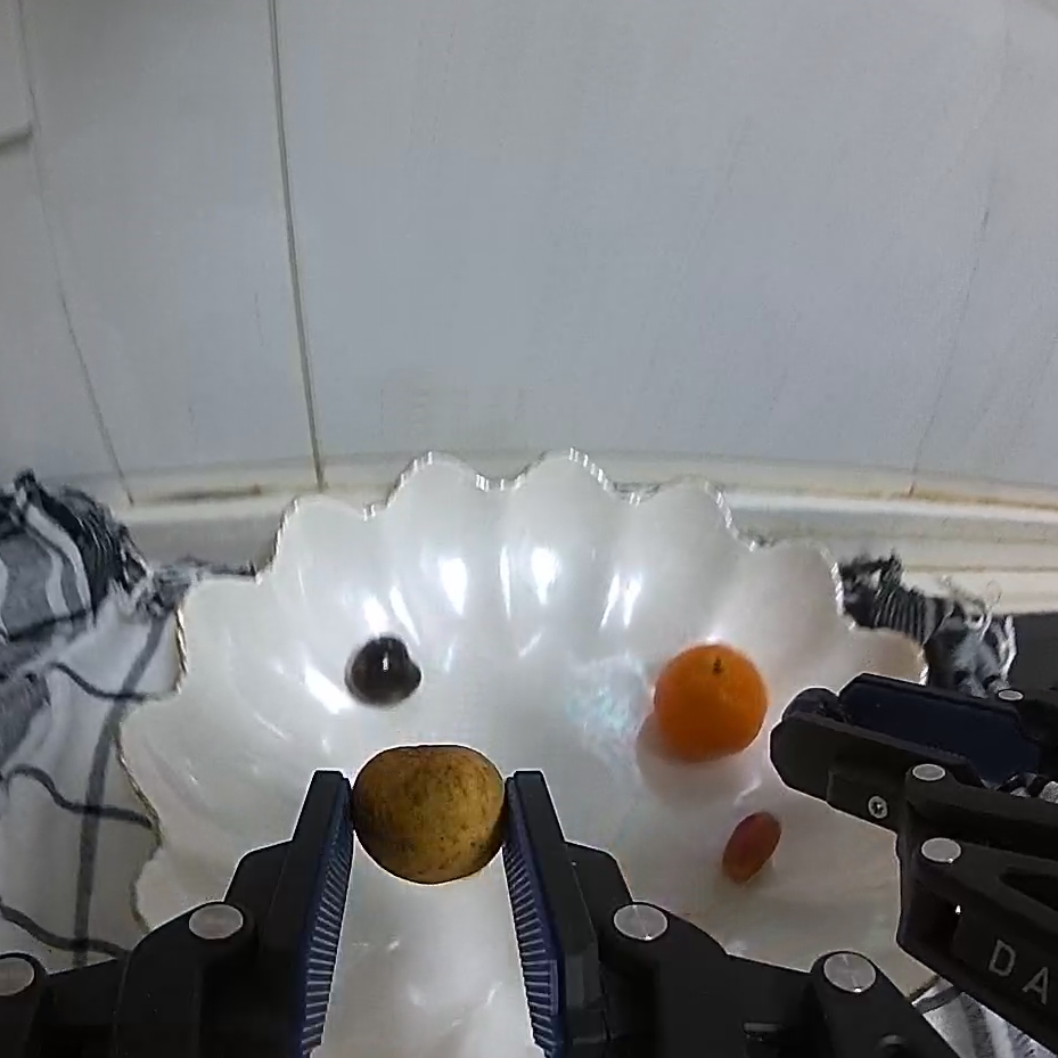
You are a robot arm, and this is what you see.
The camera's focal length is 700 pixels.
If the small reddish fruit located at column 751, row 847 shifted slightly right in the frame, would the horizontal distance between the small reddish fruit located at column 751, row 847 and the dark fruit located at column 384, row 667 shrink?
A. no
B. yes
A.
In a pixel editor, which arrow, left or right, would you hold to drag a marker placed on the small reddish fruit located at column 751, row 847 over to the dark fruit located at column 384, row 667?
A. right
B. left
B.
Rotate this image 180 degrees: would the small reddish fruit located at column 751, row 847 then appear lower than the dark fruit located at column 384, row 667?
A. no
B. yes
A.
Pulled directly away from the camera, would the small reddish fruit located at column 751, row 847 lead the way ahead of the round yellow-brown fruit located at column 429, row 833?
A. no
B. yes
B.
Moving straight from the camera at a steady speed, which of the mandarin located at column 708, row 702 or the round yellow-brown fruit located at column 429, row 833 would be reached later?
A. the mandarin
B. the round yellow-brown fruit
A.
